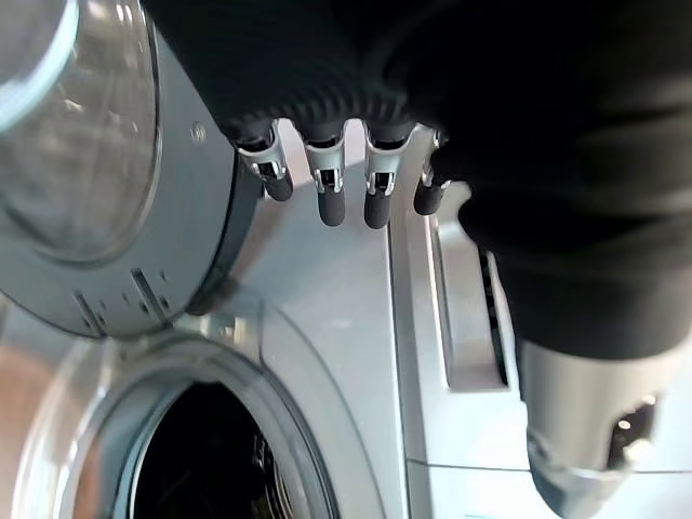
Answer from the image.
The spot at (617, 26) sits 4.2 cm from the camera.
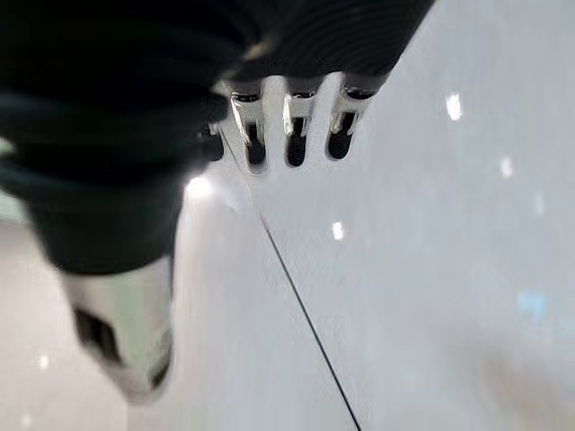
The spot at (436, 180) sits 52.7 cm from the camera.
